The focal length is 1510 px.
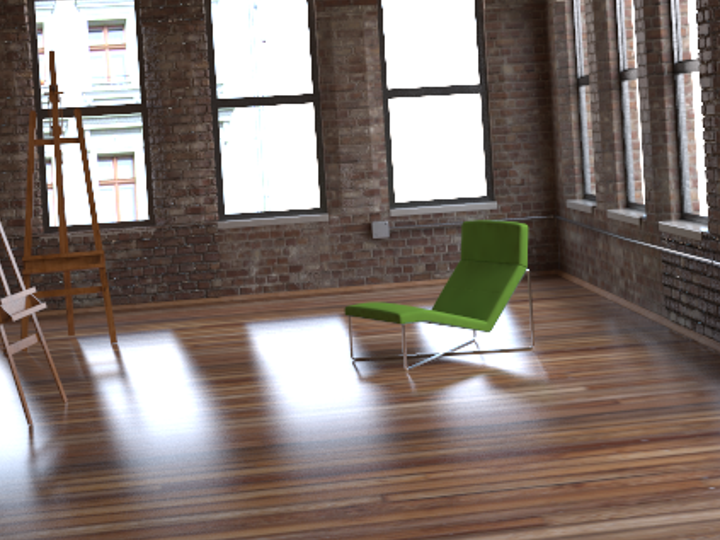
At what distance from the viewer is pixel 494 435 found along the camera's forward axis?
6.98 m

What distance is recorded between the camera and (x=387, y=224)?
13.2 m

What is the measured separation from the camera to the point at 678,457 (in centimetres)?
625

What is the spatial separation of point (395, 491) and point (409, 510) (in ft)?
1.00

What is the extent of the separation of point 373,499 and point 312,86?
25.4ft

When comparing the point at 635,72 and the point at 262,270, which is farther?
the point at 262,270

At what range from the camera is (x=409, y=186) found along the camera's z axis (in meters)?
13.4

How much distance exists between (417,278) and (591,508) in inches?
307

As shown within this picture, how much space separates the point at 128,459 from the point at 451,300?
301 centimetres

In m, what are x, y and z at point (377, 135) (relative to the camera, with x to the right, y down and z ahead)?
(0.15, -1.18, 13.24)

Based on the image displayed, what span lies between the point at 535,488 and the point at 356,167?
749 centimetres

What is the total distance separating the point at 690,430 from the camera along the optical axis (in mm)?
6746

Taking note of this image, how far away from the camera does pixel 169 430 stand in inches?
304

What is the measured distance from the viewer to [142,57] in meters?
13.1

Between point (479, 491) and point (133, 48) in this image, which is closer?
point (479, 491)

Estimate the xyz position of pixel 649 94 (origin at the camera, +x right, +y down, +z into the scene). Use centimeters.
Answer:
(194, -117, 994)

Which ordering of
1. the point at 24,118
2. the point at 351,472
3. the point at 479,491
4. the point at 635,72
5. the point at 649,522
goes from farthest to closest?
the point at 24,118
the point at 635,72
the point at 351,472
the point at 479,491
the point at 649,522

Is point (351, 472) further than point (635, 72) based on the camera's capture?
No

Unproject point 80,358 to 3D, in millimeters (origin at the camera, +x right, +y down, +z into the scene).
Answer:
(-1857, 581, 10454)

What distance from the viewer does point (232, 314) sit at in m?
12.3

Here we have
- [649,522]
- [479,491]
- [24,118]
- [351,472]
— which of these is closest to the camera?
[649,522]

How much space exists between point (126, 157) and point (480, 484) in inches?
306

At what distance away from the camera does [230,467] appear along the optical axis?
6779 millimetres
